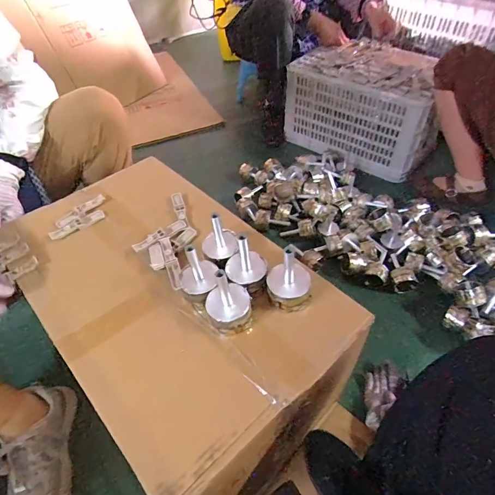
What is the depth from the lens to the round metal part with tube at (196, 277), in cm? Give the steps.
Edges: (189, 245), (203, 303)
True size parallel to the image plane ≈ 8.5 cm
Apparent size = √((203 - 189)² + (303 - 245)²) = 60 px
Focal length ≈ 350 px
Distance from the camera = focal length · true size / apparent size = 350 · 8.5 / 60 = 49.6 cm
